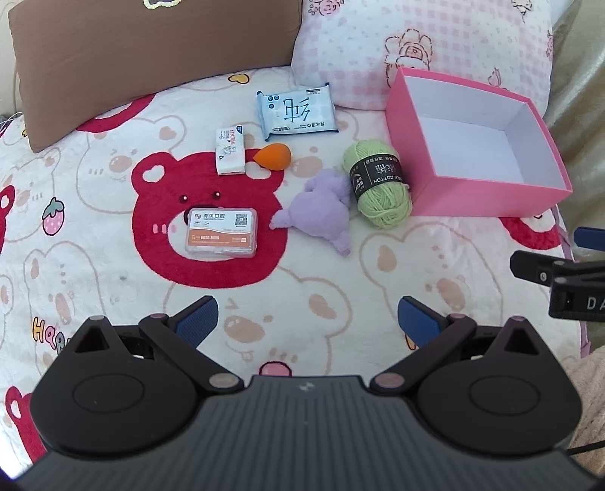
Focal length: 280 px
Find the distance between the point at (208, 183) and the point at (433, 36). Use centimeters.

45.8

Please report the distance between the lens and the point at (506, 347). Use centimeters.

6.7

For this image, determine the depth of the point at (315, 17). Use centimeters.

36.8

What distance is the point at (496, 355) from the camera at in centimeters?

6.2

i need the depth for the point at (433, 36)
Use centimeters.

36.7

